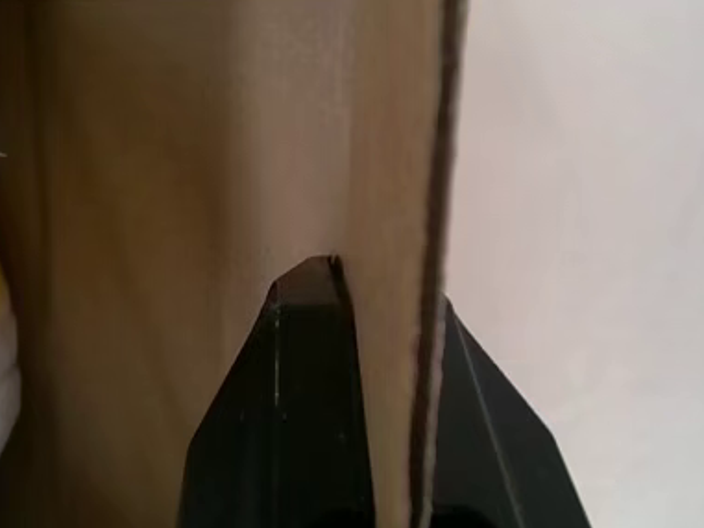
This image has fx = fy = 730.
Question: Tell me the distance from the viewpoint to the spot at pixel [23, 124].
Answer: Somewhere near 140 millimetres.

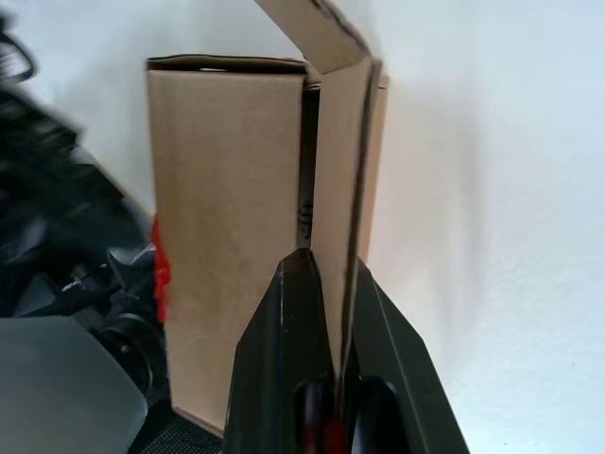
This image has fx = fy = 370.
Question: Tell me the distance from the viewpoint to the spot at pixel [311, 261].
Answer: Somewhere near 86 millimetres.

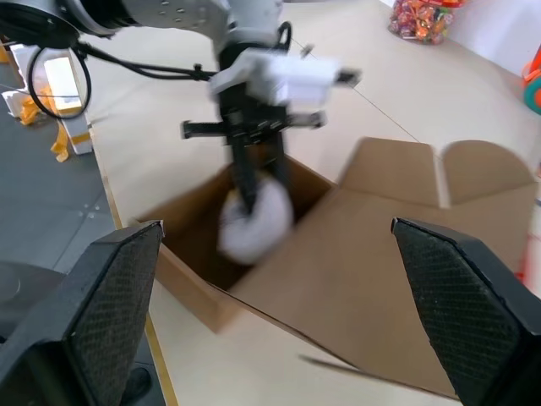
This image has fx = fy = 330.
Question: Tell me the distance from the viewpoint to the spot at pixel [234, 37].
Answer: Somewhere near 267 millimetres.

